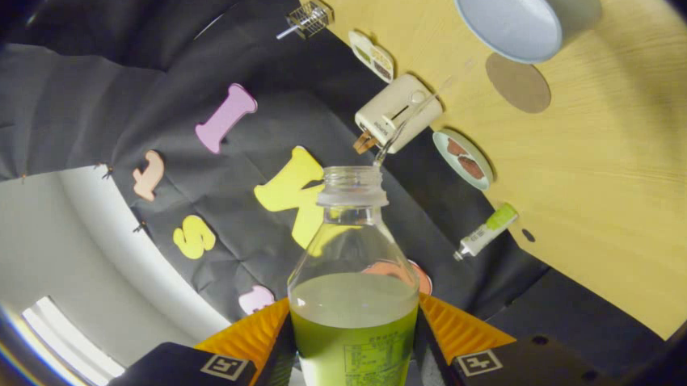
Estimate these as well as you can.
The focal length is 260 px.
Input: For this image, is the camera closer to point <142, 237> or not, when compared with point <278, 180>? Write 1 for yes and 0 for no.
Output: 0
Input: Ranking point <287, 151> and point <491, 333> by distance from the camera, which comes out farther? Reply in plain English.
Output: Of the pair point <287, 151> and point <491, 333>, the one farther out is point <287, 151>.
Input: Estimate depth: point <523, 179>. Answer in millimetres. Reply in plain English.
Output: As far as I can tell, point <523, 179> is 479 mm from the camera.
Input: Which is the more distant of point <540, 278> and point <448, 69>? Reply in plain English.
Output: Depth comparison of point <540, 278> and point <448, 69>: the farther is point <540, 278>.
